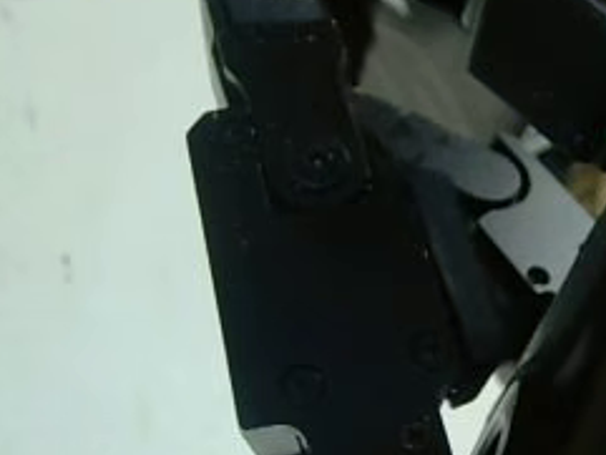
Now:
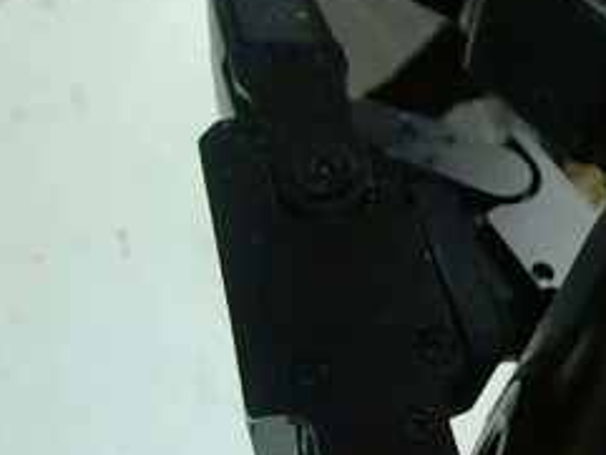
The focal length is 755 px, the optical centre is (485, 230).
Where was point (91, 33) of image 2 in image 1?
[51, 49]
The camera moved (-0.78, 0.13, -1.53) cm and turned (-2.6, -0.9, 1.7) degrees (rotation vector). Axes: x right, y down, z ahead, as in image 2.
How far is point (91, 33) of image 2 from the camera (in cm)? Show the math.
Match in image 1: (51, 49)
Lens distortion: small
Corrected for the turn = (51, 49) rotated by (2.6, 0.9, -1.7) degrees = (56, 27)
Disparity in x = 56 - 91 = -35 px
Pixels from centre = 56 - 485 = -429 px
Depth = (focal length * move right - pixels from centre * move ahead) / disparity = (755 * (-0.78) - (-429) * (-1.53)) / (-35) = (-588.9 - 656.37) / (-35) = -1245.27 / (-35) = 35.6 cm
